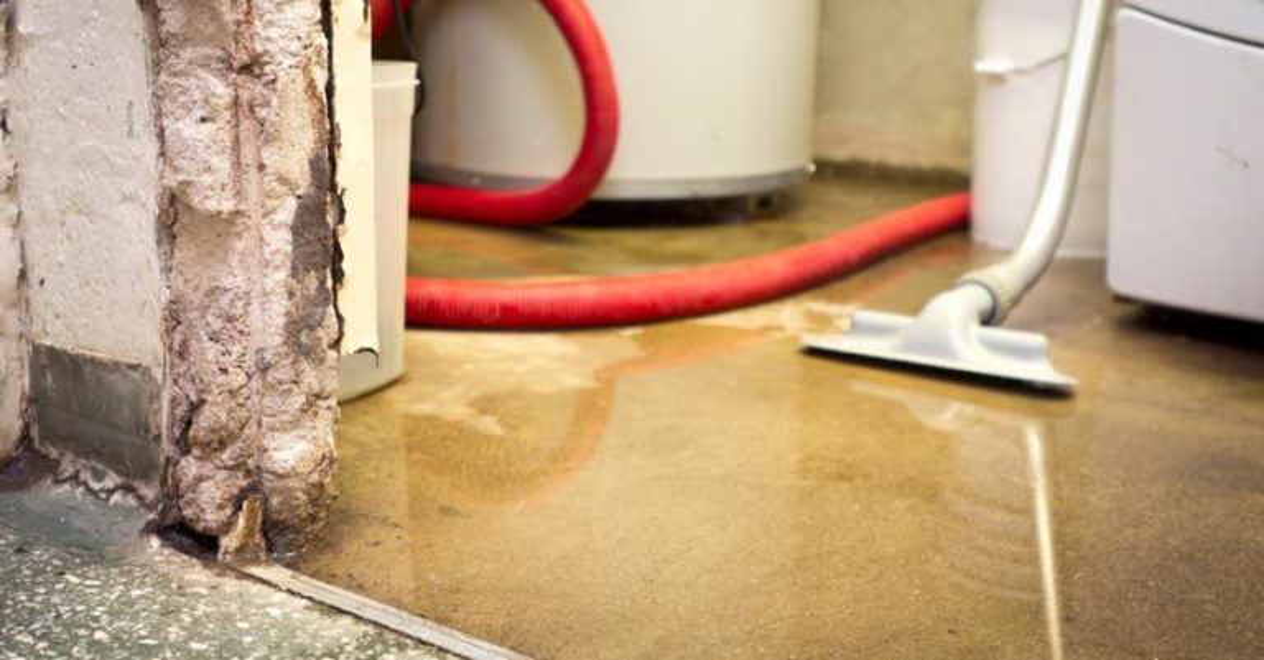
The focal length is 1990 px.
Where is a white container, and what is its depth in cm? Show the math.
Location: (387, 227)
Edge pixels: (374, 389), (400, 63)
Span in the image = √((400 − 374)² + (389 − 63)²) = 327 px
Real span ≈ 40.3 cm
Depth = focal length × real span / span in the image = 1990 × 40.3 / 327 = 245.3 cm
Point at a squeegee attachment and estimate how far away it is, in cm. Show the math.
Location: (947, 348)
Edge pixels: (812, 338), (1075, 381)
Span in the image = √((1075 − 812)² + (381 − 338)²) = 266 px
Real span ≈ 35.7 cm
Depth = focal length × real span / span in the image = 1990 × 35.7 / 266 = 267.1 cm
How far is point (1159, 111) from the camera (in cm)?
274.6
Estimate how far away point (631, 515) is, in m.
2.186
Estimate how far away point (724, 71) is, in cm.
349.4
